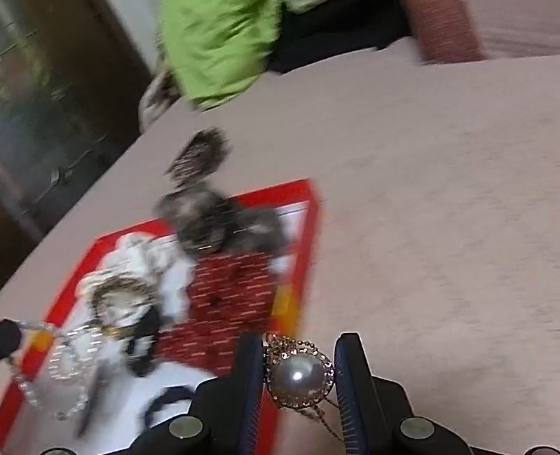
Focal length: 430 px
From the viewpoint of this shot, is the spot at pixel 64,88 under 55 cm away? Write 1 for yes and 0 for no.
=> 0
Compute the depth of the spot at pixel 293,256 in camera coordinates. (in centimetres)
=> 29.0 cm from the camera.
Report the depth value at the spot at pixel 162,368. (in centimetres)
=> Depth: 28.9 cm.
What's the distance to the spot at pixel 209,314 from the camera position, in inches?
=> Roughly 10.9 in.
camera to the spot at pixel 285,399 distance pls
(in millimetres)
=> Maybe 114 mm.
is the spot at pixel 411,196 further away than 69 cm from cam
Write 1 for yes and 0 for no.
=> 0
